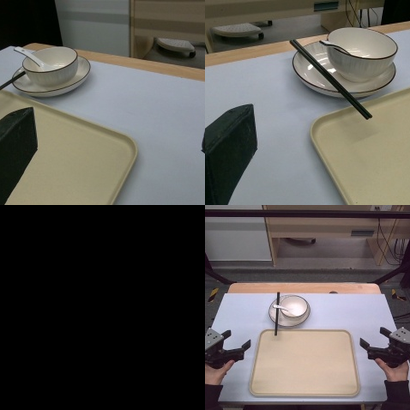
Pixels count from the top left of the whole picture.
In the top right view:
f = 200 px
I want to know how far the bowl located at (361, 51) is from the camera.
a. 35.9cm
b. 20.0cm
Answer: a.
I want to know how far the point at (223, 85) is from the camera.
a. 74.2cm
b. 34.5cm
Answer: b.
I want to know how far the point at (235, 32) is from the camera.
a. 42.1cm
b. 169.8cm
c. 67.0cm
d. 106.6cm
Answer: b.
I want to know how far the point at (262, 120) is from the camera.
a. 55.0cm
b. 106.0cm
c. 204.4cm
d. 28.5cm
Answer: d.
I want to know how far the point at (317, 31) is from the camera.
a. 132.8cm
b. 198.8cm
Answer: b.
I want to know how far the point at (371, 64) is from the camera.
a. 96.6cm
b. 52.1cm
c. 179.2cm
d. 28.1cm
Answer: d.
